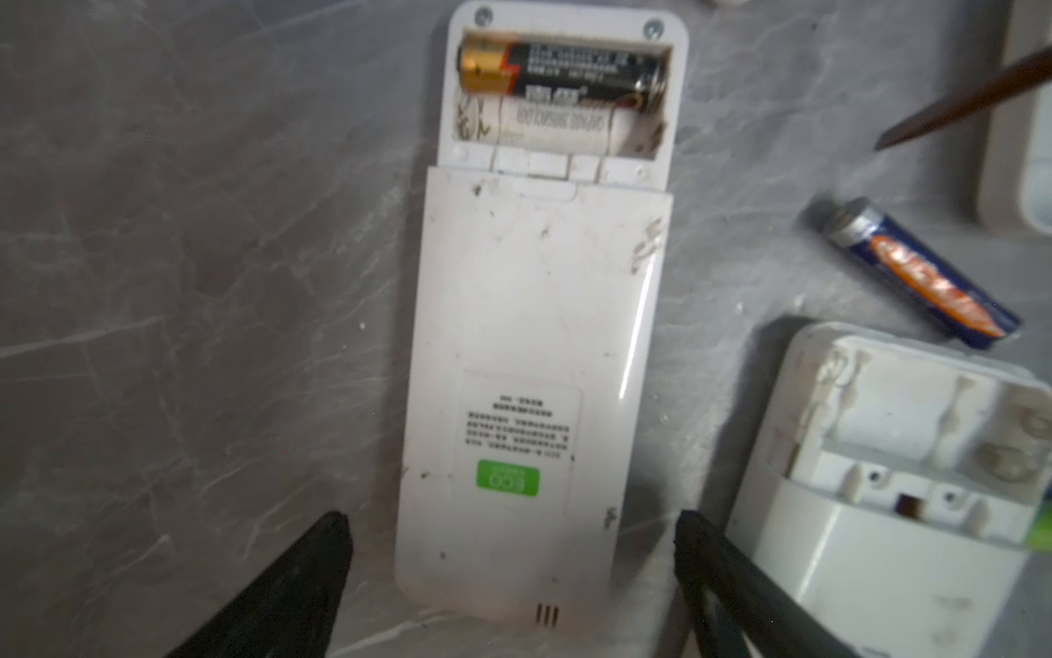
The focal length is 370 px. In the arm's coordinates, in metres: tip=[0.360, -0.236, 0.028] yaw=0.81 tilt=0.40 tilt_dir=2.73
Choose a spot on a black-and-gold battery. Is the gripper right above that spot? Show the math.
Black-and-gold battery: pixel (556, 74)
Spot straight below the gripper: (510, 536)
Error right in the picture ≈ 0.010 m
Error up in the picture ≈ 0.102 m
Picture right, in the arm's axes = (cos(yaw), sin(yaw)) = (cos(0.81), sin(0.81)) = (0.689, 0.724)
Picture up, in the arm's axes = (-sin(yaw), cos(yaw)) = (-0.724, 0.689)
Move = error right · picture right + error up · picture up = 0.010 · (0.689, 0.724) + 0.102 · (-0.724, 0.689) = (-0.067, 0.078) m
New position = tip + move = (0.360, -0.236) + (-0.067, 0.078) = (0.293, -0.158) m
Distance to move = √((-0.067)² + 0.078²) = 0.103 m
Lined up (within 0.02 m)? 0.103 ≥ 0.02, so no
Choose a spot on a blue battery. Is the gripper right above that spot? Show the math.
Blue battery: pixel (860, 229)
Spot straight below the gripper: (510, 536)
Error right in the picture ≈ 0.077 m
Error up in the picture ≈ 0.071 m
Picture right, in the arm's axes = (cos(yaw), sin(yaw)) = (cos(0.81), sin(0.81)) = (0.689, 0.724)
Picture up, in the arm's axes = (-sin(yaw), cos(yaw)) = (-0.724, 0.689)
Move = error right · picture right + error up · picture up = 0.077 · (0.689, 0.724) + 0.071 · (-0.724, 0.689) = (0.002, 0.105) m
New position = tip + move = (0.360, -0.236) + (0.002, 0.105) = (0.362, -0.131) m
Distance to move = √(0.002² + 0.105²) = 0.105 m
Lined up (within 0.02 m)? 0.105 ≥ 0.02, so no
